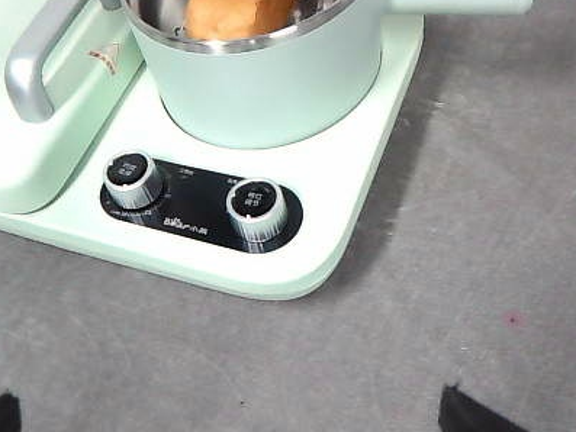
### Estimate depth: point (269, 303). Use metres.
0.419

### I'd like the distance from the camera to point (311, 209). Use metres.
0.390

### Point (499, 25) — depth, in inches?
21.1

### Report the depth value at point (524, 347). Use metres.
0.385

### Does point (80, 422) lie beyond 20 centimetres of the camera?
yes

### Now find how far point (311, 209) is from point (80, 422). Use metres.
0.192

